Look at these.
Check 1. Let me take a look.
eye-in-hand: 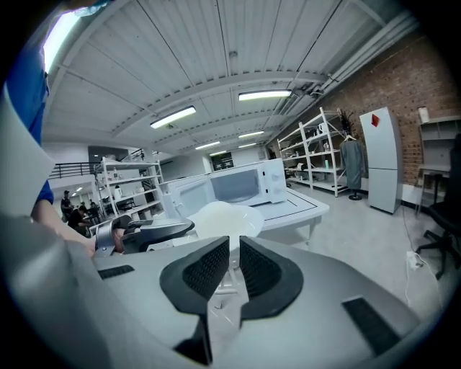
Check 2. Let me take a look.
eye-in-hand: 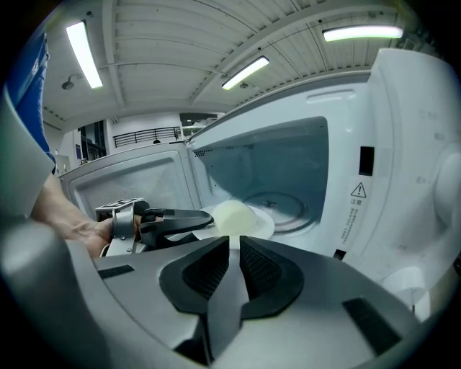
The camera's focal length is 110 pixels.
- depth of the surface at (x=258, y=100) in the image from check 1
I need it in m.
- Somewhere near 2.67 meters.
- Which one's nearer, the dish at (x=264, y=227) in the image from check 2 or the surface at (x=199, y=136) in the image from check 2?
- The dish at (x=264, y=227) in the image from check 2 is closer to the camera.
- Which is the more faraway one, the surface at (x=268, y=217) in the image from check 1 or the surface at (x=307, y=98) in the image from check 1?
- That's the surface at (x=307, y=98) in the image from check 1.
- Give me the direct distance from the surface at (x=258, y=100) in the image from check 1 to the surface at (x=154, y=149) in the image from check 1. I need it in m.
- Around 4.15 meters.
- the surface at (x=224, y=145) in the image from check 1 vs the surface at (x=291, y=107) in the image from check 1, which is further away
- The surface at (x=224, y=145) in the image from check 1 is more distant.
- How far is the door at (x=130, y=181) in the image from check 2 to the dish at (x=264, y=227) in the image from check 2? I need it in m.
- Roughly 0.30 meters.
